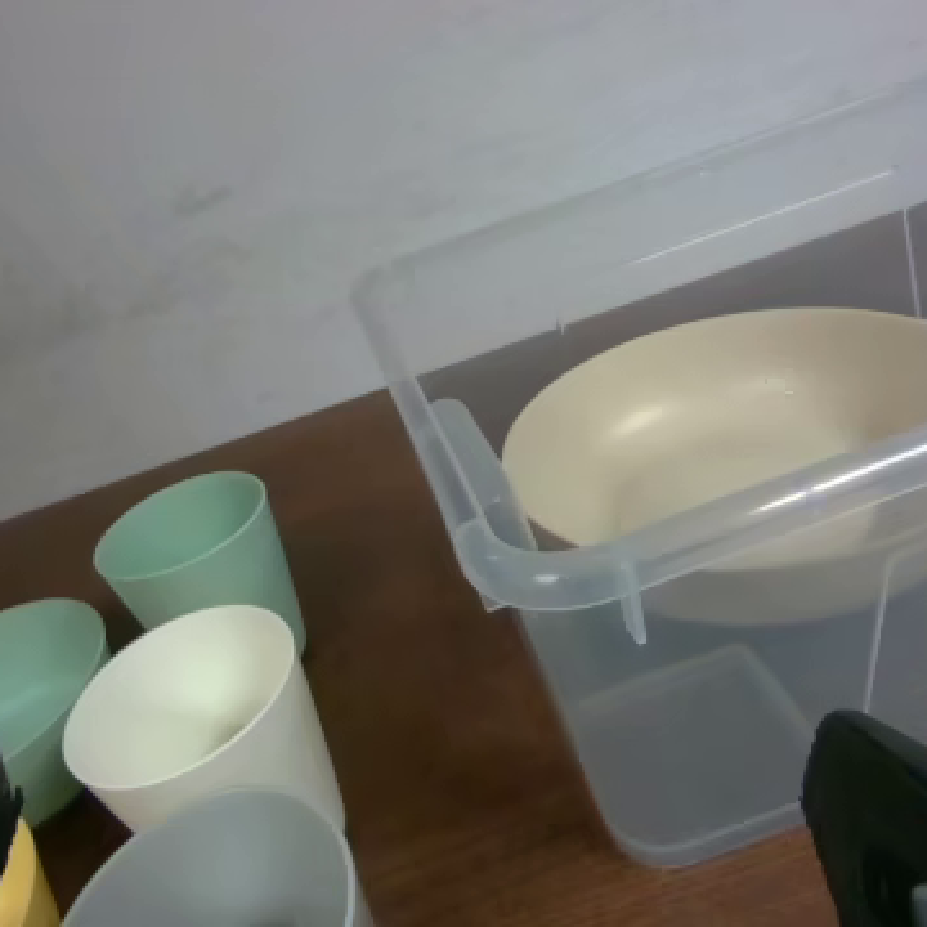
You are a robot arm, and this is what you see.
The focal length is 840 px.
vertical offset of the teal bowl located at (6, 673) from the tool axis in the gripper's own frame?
Down 20.3 cm

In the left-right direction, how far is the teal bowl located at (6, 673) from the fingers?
Left 20.5 cm

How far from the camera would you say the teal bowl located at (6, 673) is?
41.4 cm

